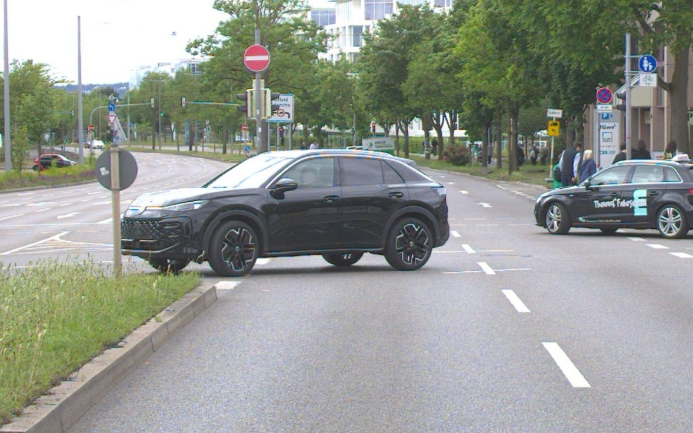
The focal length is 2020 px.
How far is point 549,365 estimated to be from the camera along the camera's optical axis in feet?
47.5

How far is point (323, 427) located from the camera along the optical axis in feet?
37.2

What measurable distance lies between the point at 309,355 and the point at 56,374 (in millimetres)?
3829

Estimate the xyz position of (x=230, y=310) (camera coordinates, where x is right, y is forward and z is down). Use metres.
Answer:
(-1.08, 18.98, 0.88)

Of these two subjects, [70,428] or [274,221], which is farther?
[274,221]

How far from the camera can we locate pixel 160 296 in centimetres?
1731

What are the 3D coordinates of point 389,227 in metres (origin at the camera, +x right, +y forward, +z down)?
(0.54, 25.69, 0.14)

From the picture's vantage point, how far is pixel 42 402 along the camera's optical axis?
10.9 metres

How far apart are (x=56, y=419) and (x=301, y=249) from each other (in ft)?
47.9

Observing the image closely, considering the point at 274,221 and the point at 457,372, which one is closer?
the point at 457,372

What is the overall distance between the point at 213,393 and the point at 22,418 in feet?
8.84

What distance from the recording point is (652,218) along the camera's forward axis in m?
36.6

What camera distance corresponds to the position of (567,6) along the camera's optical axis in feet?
198

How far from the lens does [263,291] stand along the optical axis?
21721mm

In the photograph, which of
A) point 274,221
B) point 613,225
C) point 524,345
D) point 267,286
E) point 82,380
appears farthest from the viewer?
point 613,225

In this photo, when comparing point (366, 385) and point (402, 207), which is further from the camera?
point (402, 207)

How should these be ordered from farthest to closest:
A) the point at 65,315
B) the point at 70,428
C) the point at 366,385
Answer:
the point at 65,315
the point at 366,385
the point at 70,428

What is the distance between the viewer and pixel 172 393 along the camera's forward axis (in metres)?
12.8

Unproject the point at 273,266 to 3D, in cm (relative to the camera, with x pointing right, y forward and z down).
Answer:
(-89, 2480, 60)

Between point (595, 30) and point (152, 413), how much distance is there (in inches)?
1936

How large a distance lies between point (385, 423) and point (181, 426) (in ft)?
3.75

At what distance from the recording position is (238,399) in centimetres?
1248

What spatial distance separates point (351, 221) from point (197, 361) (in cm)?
1091
